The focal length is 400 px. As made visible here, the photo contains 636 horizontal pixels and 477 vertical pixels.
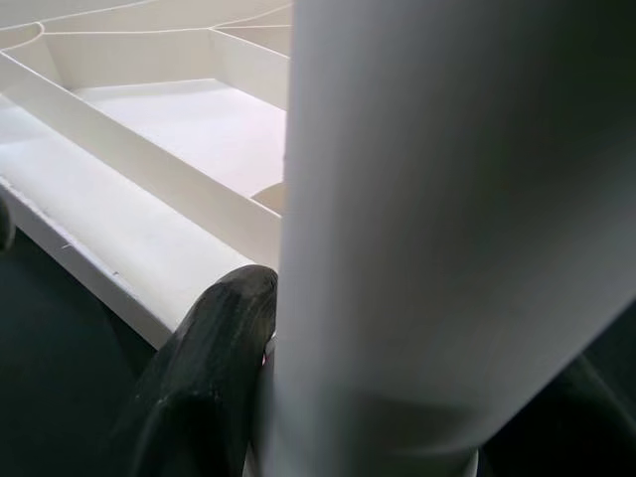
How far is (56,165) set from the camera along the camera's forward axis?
0.187 metres

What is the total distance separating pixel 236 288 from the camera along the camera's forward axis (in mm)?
72

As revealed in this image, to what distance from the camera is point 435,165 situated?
0.154 ft

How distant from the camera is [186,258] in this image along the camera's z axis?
0.147 meters

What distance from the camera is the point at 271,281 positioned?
0.255 feet

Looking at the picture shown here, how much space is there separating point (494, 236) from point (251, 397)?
0.044 meters

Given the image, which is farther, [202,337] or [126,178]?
[126,178]

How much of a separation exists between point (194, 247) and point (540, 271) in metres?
0.126

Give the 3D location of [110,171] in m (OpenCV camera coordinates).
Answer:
(-0.097, -0.030, 0.187)

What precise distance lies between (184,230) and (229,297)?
0.326 feet

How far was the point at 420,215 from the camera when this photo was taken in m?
0.050

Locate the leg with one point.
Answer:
[448,220]

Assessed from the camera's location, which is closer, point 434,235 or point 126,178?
point 434,235

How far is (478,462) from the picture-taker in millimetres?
65

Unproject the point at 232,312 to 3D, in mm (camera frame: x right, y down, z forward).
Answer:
(-14, 13, 67)

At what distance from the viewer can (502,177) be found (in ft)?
0.151

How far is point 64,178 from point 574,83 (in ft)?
0.650
